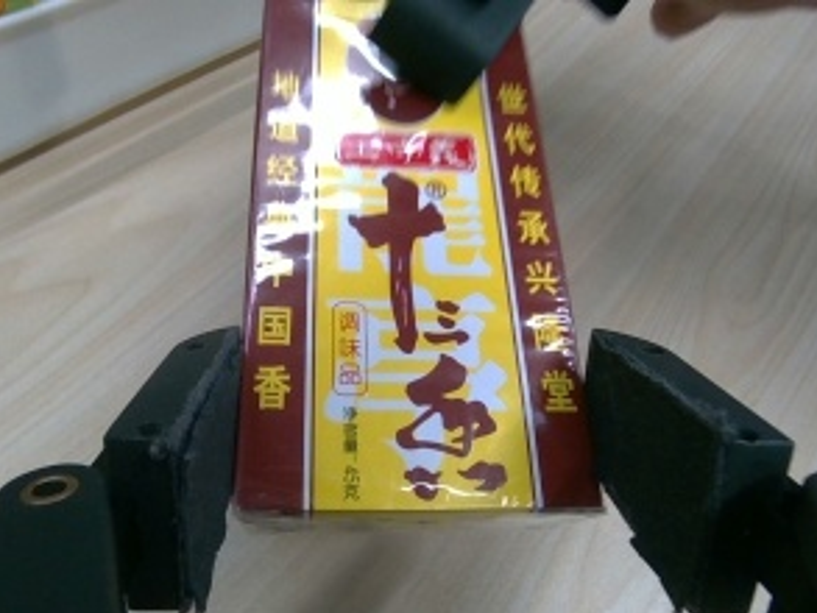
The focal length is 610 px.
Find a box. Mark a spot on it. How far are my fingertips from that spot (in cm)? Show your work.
Where the fingertips would meet: pixel (413, 374), depth ≈ 11.4 cm
Box: pixel (414, 397), depth ≈ 8.6 cm
Ahead = object depth − fingertip depth = 8.6 − 11.4 = -2.8 cm
Right of the fingertips ≈ -0.2 cm
Down from the fingertips ≈ 0.1 cm
Total distance = √(ahead² + right² + down²) = √((-2.8)² + (-0.2)² + 0.1²) = 2.8 cm
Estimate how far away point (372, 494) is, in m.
0.08
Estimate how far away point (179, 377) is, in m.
0.07
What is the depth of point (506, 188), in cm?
10.3
